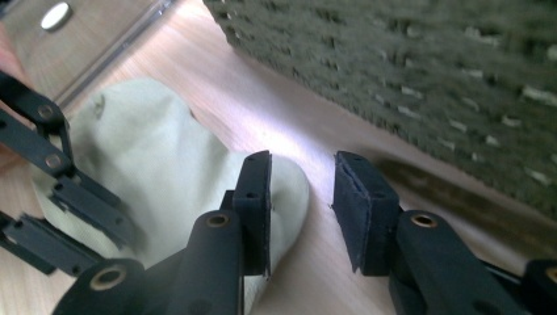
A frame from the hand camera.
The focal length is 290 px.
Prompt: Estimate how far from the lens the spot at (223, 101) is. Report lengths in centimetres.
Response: 16.1cm

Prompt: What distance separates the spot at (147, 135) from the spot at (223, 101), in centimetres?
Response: 4.8cm

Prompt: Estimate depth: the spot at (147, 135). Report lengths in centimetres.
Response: 16.2cm

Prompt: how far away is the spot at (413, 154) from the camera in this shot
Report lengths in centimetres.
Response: 11.0cm

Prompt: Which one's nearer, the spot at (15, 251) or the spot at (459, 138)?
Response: the spot at (459, 138)

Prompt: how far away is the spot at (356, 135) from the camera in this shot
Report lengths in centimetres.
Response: 12.3cm

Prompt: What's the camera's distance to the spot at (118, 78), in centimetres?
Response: 21.2cm

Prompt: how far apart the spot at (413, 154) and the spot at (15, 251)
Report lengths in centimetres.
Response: 15.7cm

